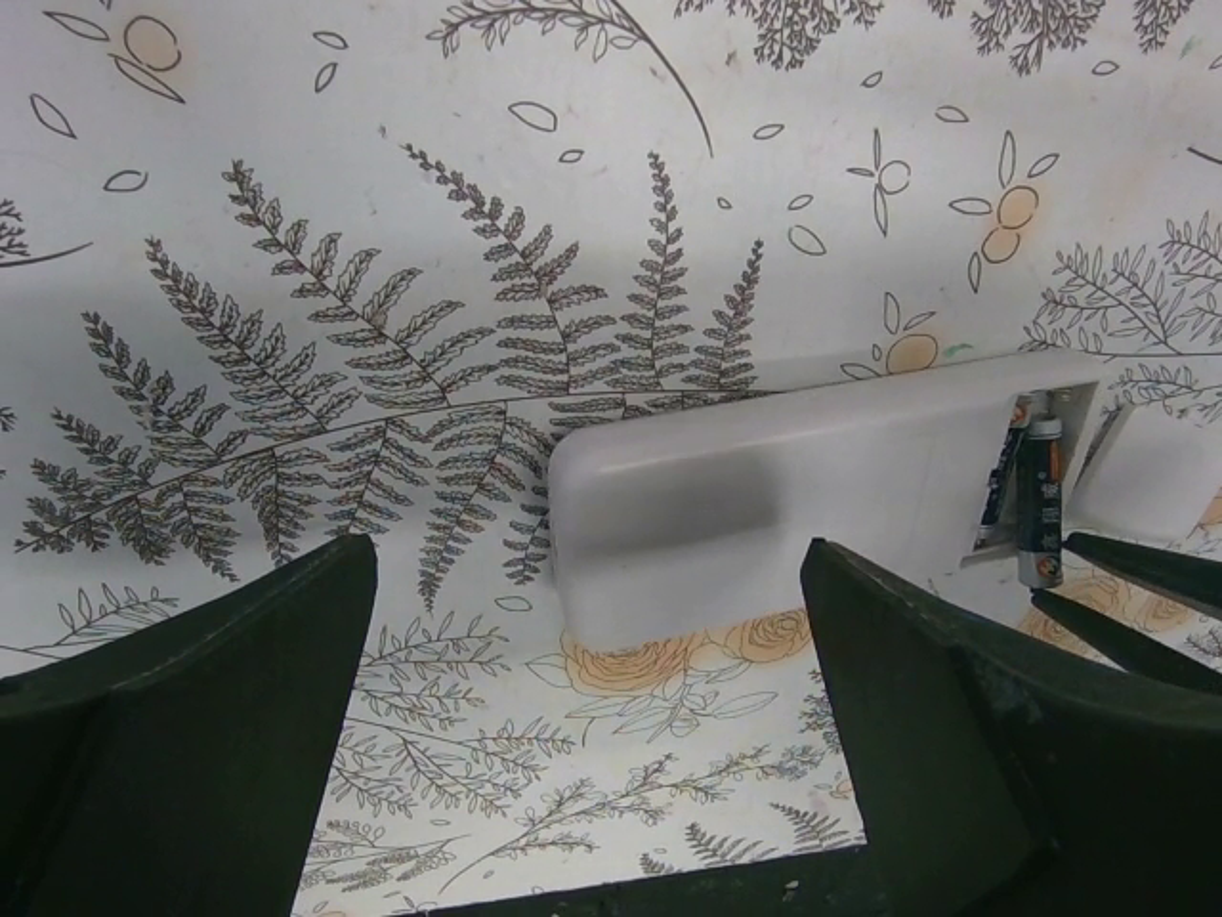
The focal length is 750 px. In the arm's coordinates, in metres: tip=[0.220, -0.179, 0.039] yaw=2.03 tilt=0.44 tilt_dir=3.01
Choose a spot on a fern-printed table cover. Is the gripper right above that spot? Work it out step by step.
Fern-printed table cover: pixel (337, 256)
Spot straight below the gripper: (582, 540)
Offset right in the picture ≈ -0.040 m
Offset up in the picture ≈ 0.057 m
Picture right, in the arm's axes = (cos(yaw), sin(yaw)) = (cos(2.03), sin(2.03)) = (-0.443, 0.896)
Picture up, in the arm's axes = (-sin(yaw), cos(yaw)) = (-0.896, -0.443)
Move = offset right × picture right + offset up × picture up = -0.040 × (-0.443, 0.896) + 0.057 × (-0.896, -0.443) = (-0.033, -0.061) m
Target = tip + move = (0.220, -0.179) + (-0.033, -0.061) = (0.187, -0.240) m
Distance to move = √((-0.033)² + (-0.061)²) = 0.069 m
Lined up (within 0.02 m)? 0.069 ≥ 0.02, so no
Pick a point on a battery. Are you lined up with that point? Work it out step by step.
Battery: pixel (1037, 469)
Spot straight below the gripper: (582, 540)
Offset right in the picture ≈ 0.110 m
Offset up in the picture ≈ 0.002 m
Picture right, in the arm's axes = (cos(yaw), sin(yaw)) = (cos(2.03), sin(2.03)) = (-0.443, 0.896)
Picture up, in the arm's axes = (-sin(yaw), cos(yaw)) = (-0.896, -0.443)
Move = offset right × picture right + offset up × picture up = 0.110 × (-0.443, 0.896) + 0.002 × (-0.896, -0.443) = (-0.051, 0.098) m
Target = tip + move = (0.220, -0.179) + (-0.051, 0.098) = (0.169, -0.081) m
Distance to move = √((-0.051)² + 0.098²) = 0.110 m
Lined up (within 0.02 m)? 0.110 ≥ 0.02, so no
